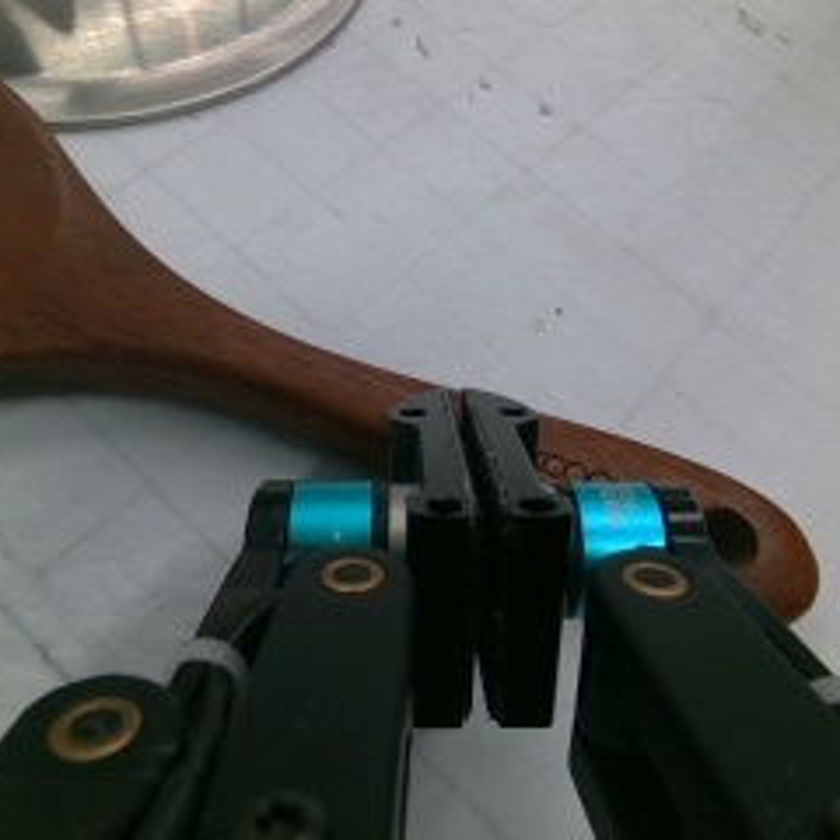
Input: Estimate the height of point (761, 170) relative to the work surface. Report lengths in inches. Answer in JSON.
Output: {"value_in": 0.0}
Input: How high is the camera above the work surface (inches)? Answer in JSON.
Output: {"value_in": 4.4}
